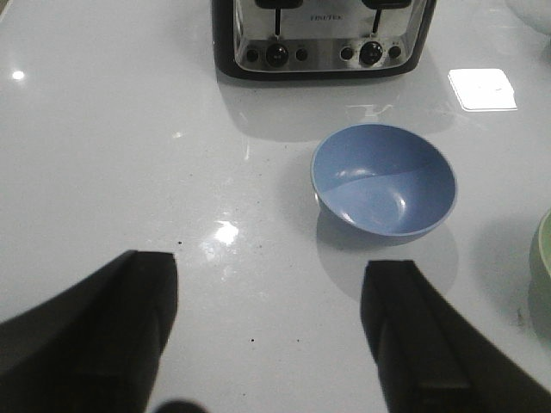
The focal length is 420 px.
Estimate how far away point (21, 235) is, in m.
0.408
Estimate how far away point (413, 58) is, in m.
0.538
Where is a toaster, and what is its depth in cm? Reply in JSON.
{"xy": [267, 39], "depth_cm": 50.1}
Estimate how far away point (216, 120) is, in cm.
51.0
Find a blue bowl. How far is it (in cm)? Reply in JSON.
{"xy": [387, 184], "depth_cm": 45.0}
